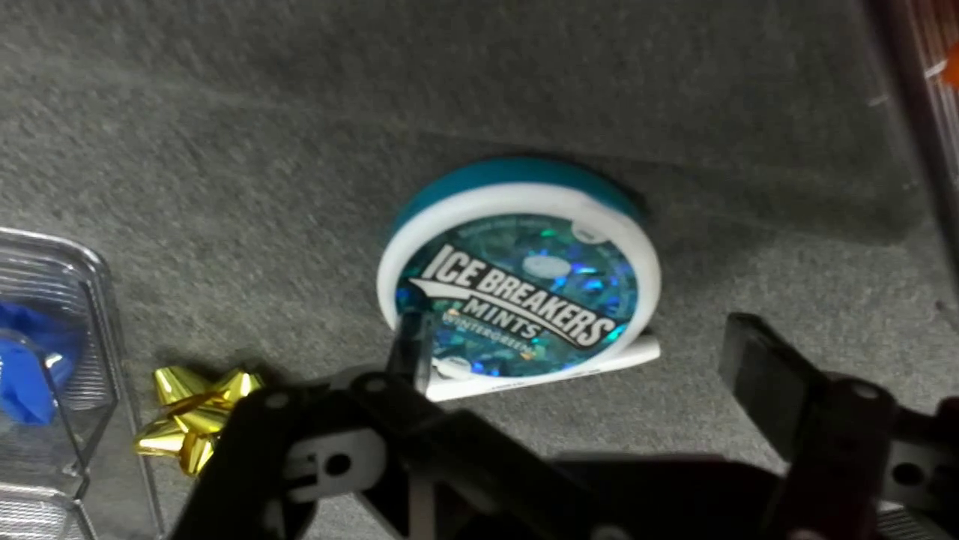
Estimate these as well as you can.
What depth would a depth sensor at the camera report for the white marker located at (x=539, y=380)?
19.5 centimeters.

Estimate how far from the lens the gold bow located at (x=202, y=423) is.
19.4 centimeters.

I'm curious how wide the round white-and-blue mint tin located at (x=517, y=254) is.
7.6 centimeters.

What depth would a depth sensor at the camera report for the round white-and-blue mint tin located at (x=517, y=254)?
14.5 centimeters.

